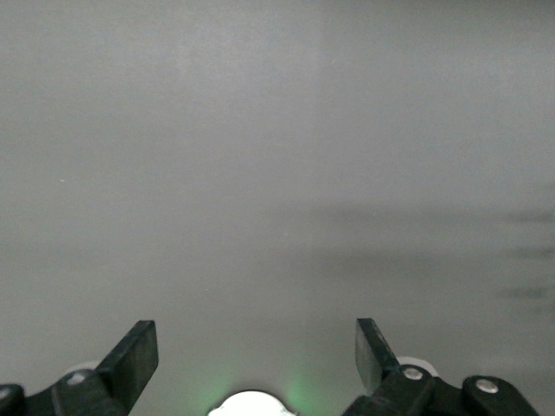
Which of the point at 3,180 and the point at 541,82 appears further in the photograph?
the point at 3,180

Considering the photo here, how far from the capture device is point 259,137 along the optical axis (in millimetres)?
565

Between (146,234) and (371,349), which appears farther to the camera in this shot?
(146,234)

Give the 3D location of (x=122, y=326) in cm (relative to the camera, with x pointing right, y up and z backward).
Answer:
(-30.5, -23.3, -66.6)

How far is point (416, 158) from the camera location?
0.56 metres

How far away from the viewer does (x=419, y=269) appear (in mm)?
613

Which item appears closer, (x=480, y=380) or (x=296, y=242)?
(x=480, y=380)

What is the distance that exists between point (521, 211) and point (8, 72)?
88.3 cm

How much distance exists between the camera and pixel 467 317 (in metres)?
0.63

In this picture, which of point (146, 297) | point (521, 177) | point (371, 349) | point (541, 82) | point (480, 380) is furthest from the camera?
point (146, 297)

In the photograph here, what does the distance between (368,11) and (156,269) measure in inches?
22.00

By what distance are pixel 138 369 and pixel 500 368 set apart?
765mm

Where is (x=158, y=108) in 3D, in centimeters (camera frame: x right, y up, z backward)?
(-19.5, 16.2, -56.0)

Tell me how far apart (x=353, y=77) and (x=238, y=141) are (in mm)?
209

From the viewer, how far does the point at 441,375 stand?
0.67 metres

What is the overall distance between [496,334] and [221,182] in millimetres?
590

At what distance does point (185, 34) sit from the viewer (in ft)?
1.74

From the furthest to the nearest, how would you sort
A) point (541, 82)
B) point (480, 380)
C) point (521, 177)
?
point (521, 177)
point (541, 82)
point (480, 380)

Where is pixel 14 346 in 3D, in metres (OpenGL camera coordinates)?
(-0.532, -0.282, -0.685)

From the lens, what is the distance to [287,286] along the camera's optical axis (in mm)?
631

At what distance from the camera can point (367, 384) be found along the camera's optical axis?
0.13 m

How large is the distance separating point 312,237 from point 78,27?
505 millimetres

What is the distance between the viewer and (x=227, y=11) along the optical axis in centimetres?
52.0
